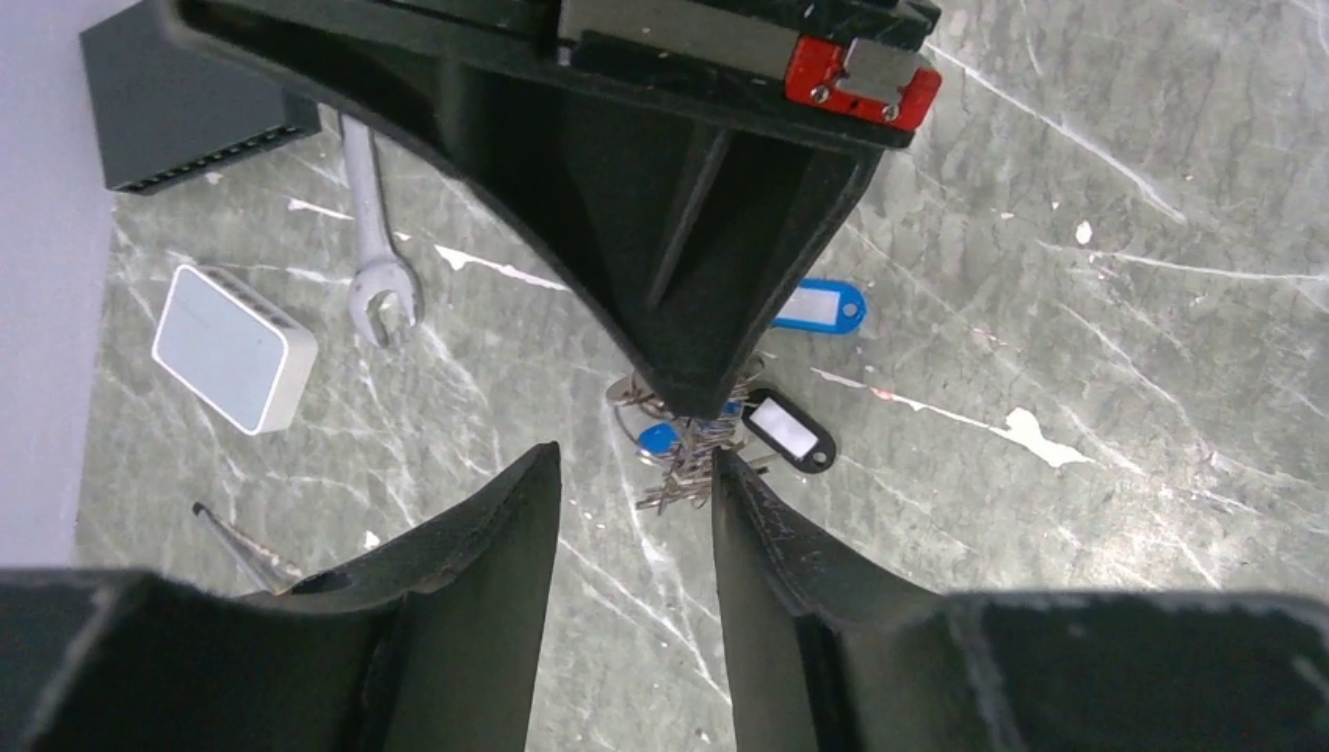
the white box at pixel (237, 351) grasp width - 7.4 cm.
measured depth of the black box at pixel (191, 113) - 39.5 cm.
